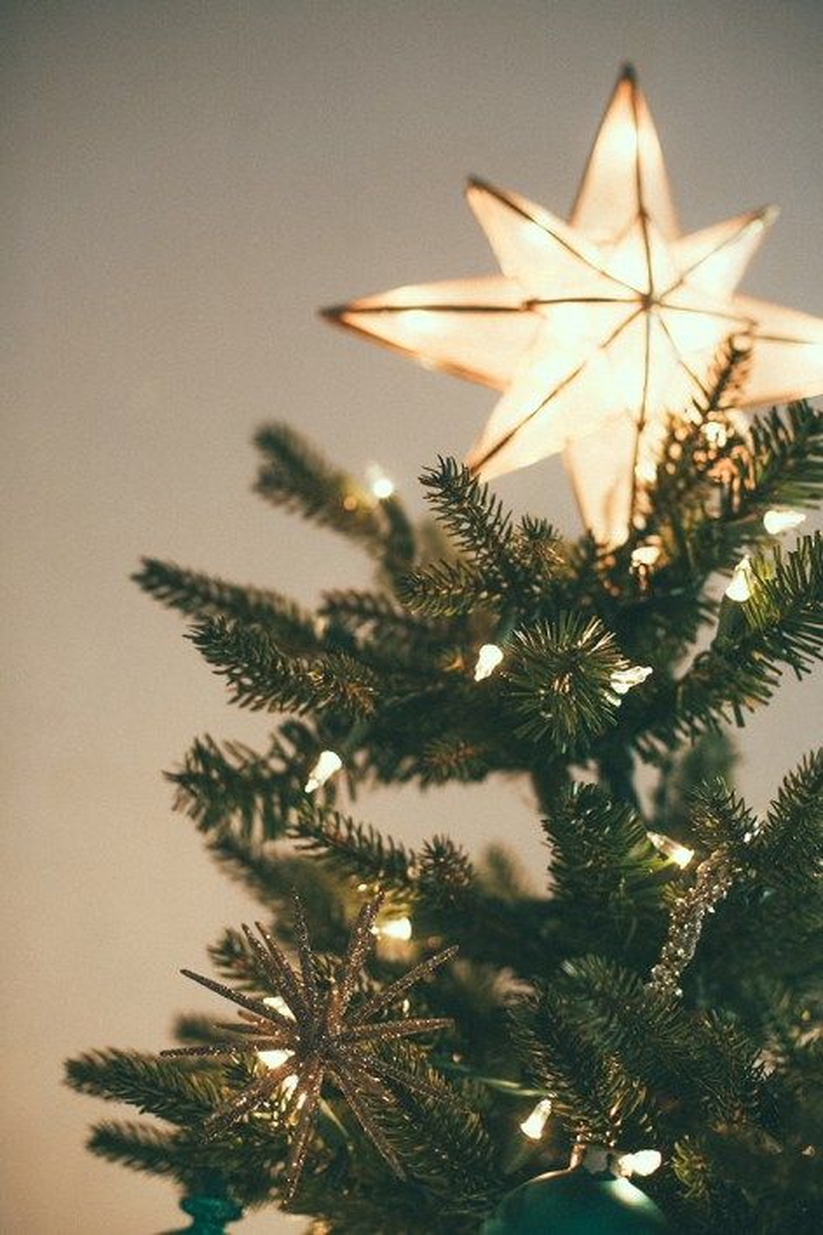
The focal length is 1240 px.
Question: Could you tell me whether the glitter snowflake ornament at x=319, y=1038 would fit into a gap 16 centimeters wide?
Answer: yes

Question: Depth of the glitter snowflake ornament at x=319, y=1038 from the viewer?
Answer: roughly 51.9 centimeters

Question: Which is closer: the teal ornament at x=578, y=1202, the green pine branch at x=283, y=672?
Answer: the teal ornament

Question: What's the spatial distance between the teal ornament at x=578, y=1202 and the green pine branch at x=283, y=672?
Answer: roughly 26.6 centimeters

